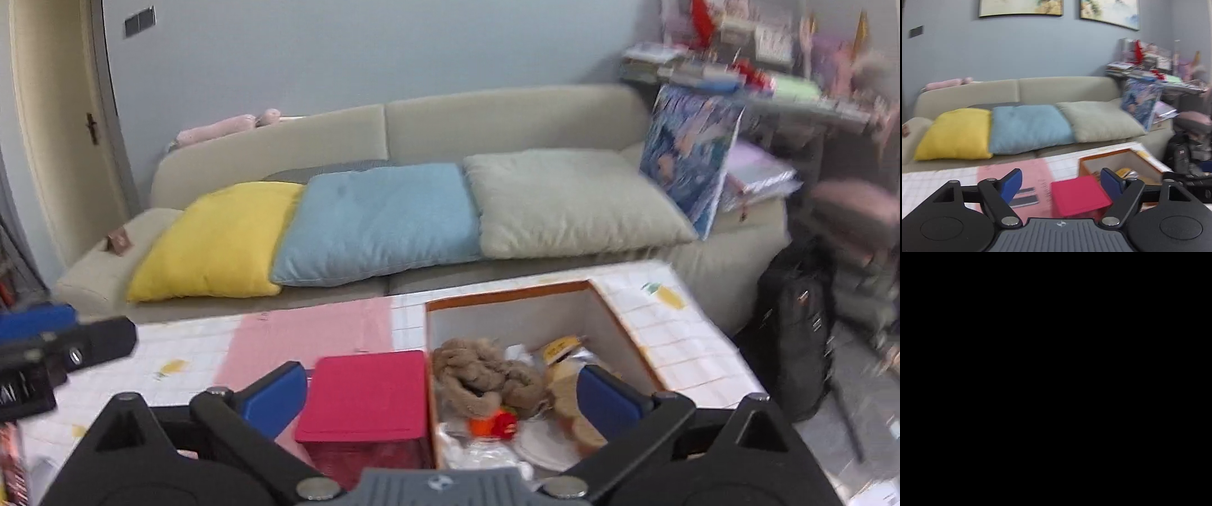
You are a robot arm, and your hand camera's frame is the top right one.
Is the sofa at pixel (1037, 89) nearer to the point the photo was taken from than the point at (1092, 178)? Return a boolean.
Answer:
False
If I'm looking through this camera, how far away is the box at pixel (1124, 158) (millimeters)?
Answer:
About 577 mm.
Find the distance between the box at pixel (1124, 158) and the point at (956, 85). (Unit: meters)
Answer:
About 1.440 m.
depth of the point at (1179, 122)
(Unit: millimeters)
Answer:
About 1382 mm.
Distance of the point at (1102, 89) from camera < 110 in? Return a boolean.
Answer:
True
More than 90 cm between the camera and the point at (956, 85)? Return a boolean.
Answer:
True
